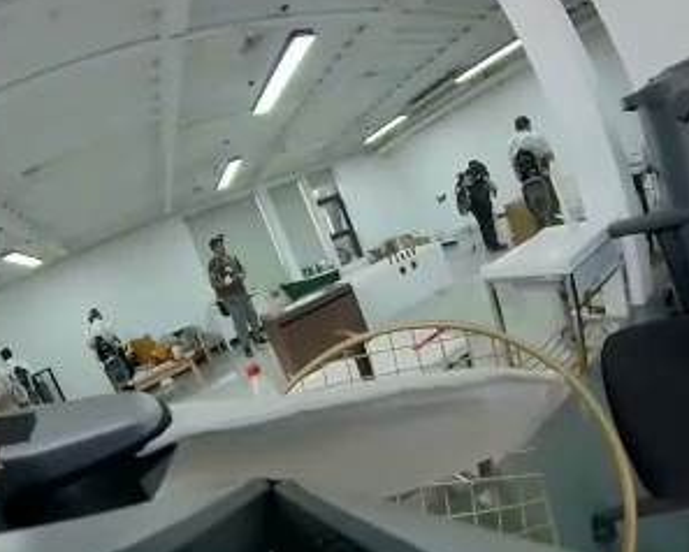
Operator: which of the cushion located at (383, 425) and point (126, 66) does the camera see from farther away
Robot: Point (126, 66)
Operator: Find out if point (402, 161) is farther than 7 meters from the camera
(yes/no)
Robot: No
Operator: How far does point (370, 242) lie from the point of view of this shot?
Robot: 5.63 meters
Operator: How do point (411, 265) and point (61, 47) compare, which is closer to the camera?
Robot: Point (61, 47)
